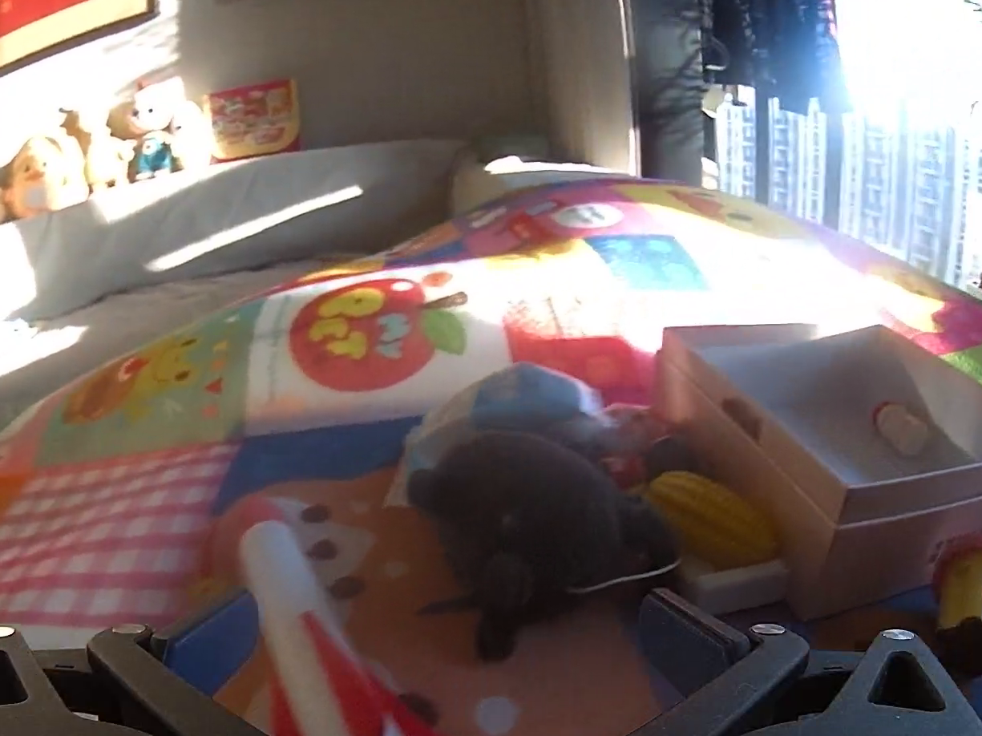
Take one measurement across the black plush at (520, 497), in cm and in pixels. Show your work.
Physical span ≈ 7.7 cm
Edges: (484, 433), (578, 600)
Span in the image = √((578 − 484)² + (600 − 433)²) = 192 px
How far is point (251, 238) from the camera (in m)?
1.285
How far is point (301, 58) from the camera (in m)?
1.303
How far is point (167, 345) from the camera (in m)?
0.475
